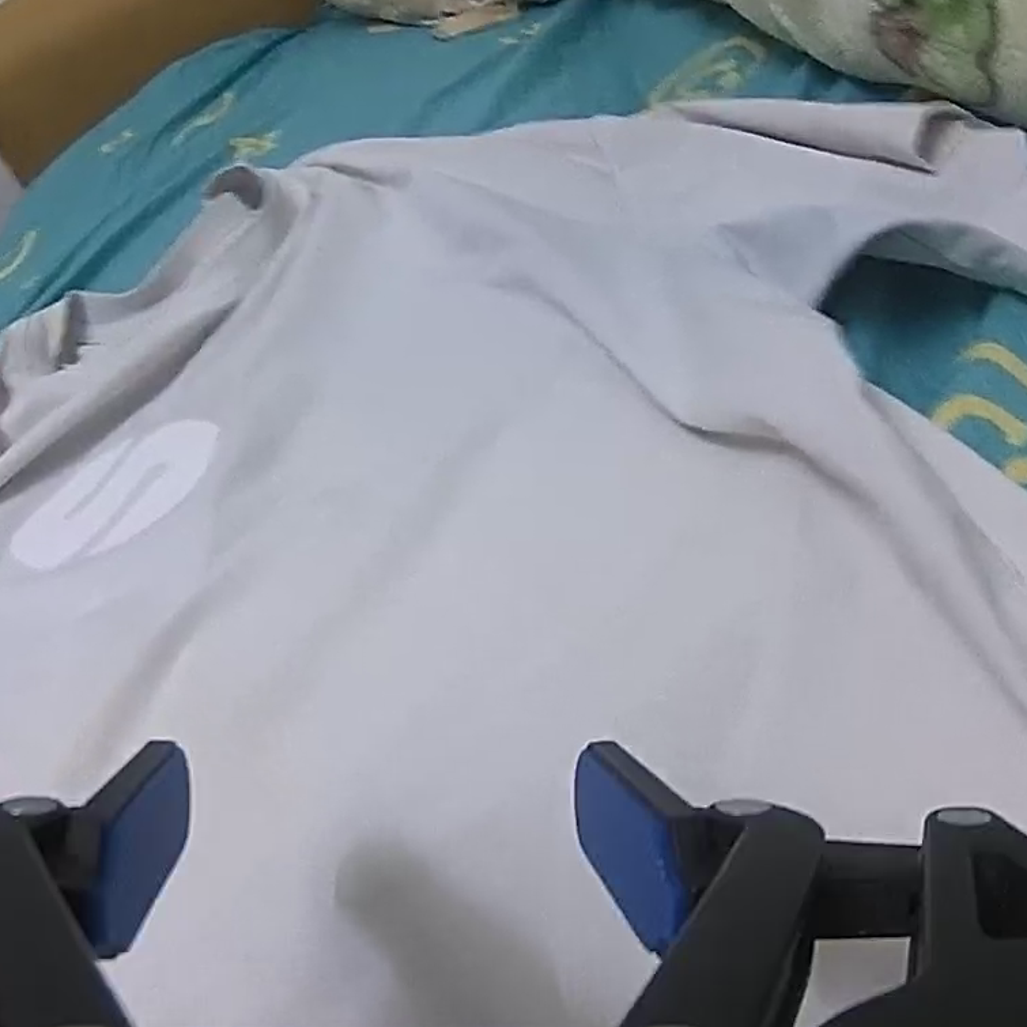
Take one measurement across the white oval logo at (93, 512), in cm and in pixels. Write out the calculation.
Actual span ≈ 9.5 cm
Edge pixels: (20, 565), (215, 425)
Span in pixels = √((215 − 20)² + (565 − 425)²) = 240 px
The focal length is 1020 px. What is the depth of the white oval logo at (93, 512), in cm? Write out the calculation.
Distance = focal length × actual span ÷ span in pixels = 1020 × 9.5 ÷ 240 = 40.4 cm
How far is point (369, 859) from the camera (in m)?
0.220
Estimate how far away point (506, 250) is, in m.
0.386
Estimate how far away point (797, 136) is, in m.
0.373
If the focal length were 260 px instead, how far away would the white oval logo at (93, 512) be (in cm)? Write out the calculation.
Distance = focal length × actual span ÷ span in pixels = 260 × 9.5 ÷ 240 = 10.3 cm
